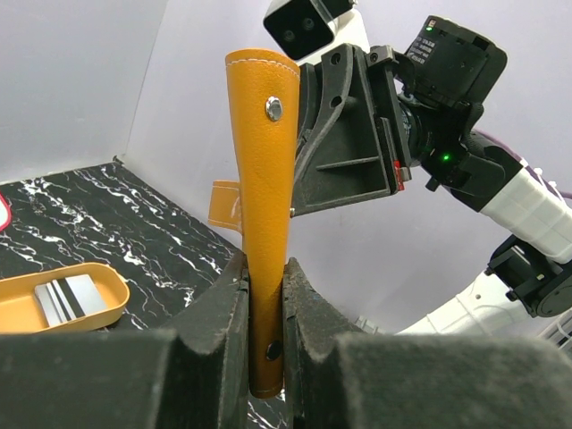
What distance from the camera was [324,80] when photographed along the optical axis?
9.81 inches

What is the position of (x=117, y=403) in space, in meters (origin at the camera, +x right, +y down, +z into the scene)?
(-0.013, 0.015, 0.030)

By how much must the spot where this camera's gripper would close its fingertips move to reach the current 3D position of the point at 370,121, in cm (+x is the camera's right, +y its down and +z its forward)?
(6.0, -7.7, 9.5)

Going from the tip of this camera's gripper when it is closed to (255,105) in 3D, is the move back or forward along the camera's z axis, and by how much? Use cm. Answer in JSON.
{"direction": "back", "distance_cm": 4.1}

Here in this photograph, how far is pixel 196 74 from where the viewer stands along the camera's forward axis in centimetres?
87.8

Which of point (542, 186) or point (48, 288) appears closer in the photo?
point (542, 186)

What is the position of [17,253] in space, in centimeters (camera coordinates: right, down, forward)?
(-43.3, 6.3, 60.2)

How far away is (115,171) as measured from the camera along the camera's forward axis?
93.7 cm

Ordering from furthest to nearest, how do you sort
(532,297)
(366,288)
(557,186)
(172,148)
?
(172,148) → (366,288) → (557,186) → (532,297)

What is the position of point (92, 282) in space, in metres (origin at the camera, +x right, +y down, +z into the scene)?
(-0.304, 0.107, 0.593)

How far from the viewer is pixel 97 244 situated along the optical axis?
70.3 centimetres

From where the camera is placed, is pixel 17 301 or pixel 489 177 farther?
pixel 17 301

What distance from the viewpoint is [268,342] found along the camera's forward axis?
0.119 meters

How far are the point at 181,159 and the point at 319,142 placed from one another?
78.7cm

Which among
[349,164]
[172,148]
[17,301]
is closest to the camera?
[349,164]

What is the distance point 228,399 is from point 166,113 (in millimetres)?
953

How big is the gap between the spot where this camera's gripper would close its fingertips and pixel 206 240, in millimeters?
740

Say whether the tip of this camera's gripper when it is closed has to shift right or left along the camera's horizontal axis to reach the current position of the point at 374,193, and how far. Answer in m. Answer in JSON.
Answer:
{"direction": "right", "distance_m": 0.062}

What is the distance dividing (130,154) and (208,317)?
3.362 ft

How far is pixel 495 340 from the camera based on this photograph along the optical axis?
34 mm

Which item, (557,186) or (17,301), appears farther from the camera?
(557,186)

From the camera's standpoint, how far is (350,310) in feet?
2.897

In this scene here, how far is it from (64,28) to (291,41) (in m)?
0.617

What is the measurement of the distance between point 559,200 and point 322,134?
0.329 m

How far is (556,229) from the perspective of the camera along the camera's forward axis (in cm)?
42.8

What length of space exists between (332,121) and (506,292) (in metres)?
0.401

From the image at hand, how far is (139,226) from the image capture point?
804 mm
